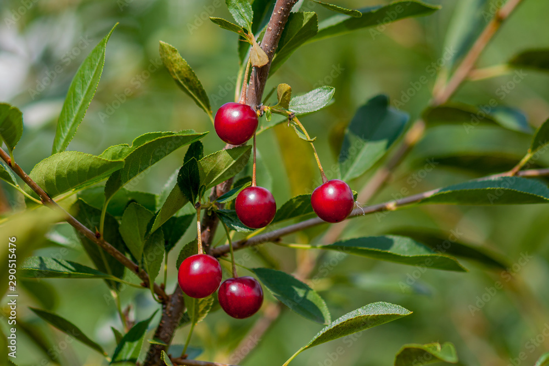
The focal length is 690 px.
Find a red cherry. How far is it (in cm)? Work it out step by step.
Position in the image: (235, 123)
Edges: (213, 125), (257, 120)
Apparent size = sqrt((257 - 213)^2 + (125 - 120)^2) = 44 px
Actual size ≈ 1.5 cm
Distance from the camera = focal length * actual size / apparent size = 690 * 1.5 / 44 = 23.5 cm
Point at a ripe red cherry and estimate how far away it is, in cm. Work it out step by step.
Position in the image: (240, 297)
Edges: (217, 297), (262, 296)
Apparent size = sqrt((262 - 217)^2 + (297 - 296)^2) = 45 px
Actual size ≈ 1.6 cm
Distance from the camera = focal length * actual size / apparent size = 690 * 1.6 / 45 = 24.5 cm
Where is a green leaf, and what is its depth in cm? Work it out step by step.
Position in the image: (396, 252)
Edges: (315, 246), (466, 269)
Apparent size = sqrt((466 - 315)^2 + (269 - 246)^2) = 153 px
Actual size ≈ 6.2 cm
Distance from the camera = focal length * actual size / apparent size = 690 * 6.2 / 153 = 28.0 cm
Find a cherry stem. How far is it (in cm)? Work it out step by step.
Position in the image: (312, 146)
Edges: (294, 115), (327, 181)
Apparent size = sqrt((327 - 294)^2 + (181 - 115)^2) = 74 px
Actual size ≈ 2.6 cm
Distance from the camera = focal length * actual size / apparent size = 690 * 2.6 / 74 = 24.2 cm
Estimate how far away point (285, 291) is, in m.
0.272
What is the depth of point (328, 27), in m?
0.288
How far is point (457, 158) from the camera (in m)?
0.387
